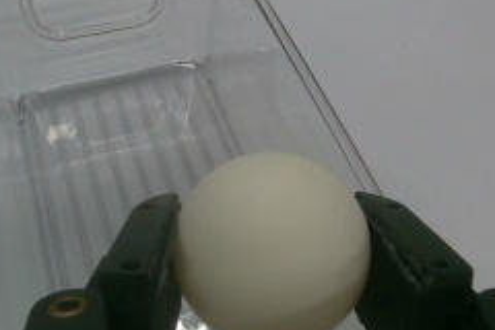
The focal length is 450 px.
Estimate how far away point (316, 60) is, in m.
0.24
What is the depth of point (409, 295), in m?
0.06
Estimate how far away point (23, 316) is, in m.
0.17
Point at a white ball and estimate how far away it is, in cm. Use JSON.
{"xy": [273, 229], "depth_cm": 7.1}
